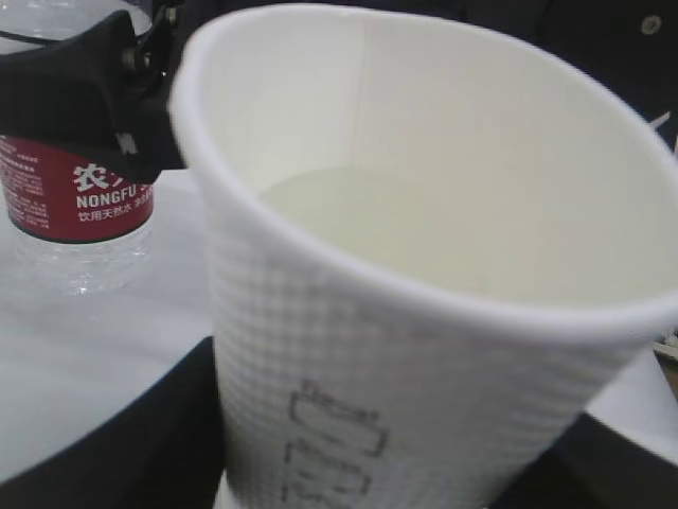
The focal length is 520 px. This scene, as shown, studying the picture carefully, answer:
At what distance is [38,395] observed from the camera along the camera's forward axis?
219 mm

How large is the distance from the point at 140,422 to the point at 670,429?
294mm

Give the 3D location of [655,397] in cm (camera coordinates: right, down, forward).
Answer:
(17.5, 8.9, 29.2)

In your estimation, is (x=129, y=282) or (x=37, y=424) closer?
(x=37, y=424)

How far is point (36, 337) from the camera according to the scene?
0.240 metres

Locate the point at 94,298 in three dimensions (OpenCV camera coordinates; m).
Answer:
(-0.124, 0.031, 0.266)

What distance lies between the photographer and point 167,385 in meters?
0.084

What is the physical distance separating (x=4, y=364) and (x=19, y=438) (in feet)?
0.125

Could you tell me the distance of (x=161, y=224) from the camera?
323 mm

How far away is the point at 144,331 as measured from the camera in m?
0.258

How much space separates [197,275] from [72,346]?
7.4 centimetres

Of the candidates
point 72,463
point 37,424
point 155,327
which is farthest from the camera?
point 155,327

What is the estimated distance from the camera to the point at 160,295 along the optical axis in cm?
27.8

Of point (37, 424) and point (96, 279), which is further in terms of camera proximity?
point (96, 279)

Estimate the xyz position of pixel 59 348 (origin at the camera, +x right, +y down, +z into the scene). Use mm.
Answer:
(-127, 50, 239)

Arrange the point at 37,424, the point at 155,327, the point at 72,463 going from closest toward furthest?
the point at 72,463, the point at 37,424, the point at 155,327

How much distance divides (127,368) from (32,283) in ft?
0.238

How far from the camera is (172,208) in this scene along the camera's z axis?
33.7 centimetres

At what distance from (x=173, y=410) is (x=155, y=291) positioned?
8.42 inches

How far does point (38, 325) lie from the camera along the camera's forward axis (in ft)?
0.806

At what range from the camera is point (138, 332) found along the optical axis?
256 millimetres
